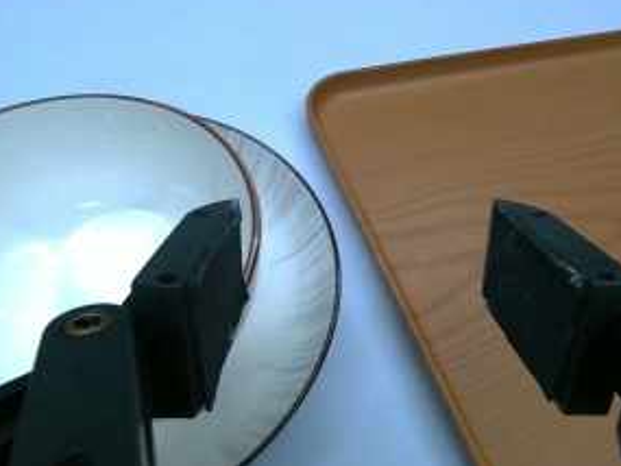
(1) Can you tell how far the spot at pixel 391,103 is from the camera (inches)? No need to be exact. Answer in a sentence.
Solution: The spot at pixel 391,103 lies at roughly 11 inches from the camera.
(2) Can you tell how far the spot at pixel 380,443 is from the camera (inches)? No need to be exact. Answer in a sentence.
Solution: The spot at pixel 380,443 lies at roughly 7 inches from the camera.
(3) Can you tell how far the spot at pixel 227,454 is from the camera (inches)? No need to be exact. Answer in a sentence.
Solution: The spot at pixel 227,454 lies at roughly 6 inches from the camera.
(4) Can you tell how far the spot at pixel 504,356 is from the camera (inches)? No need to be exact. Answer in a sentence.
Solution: The spot at pixel 504,356 lies at roughly 7 inches from the camera.
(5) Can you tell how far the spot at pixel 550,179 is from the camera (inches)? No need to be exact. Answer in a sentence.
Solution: The spot at pixel 550,179 lies at roughly 10 inches from the camera.
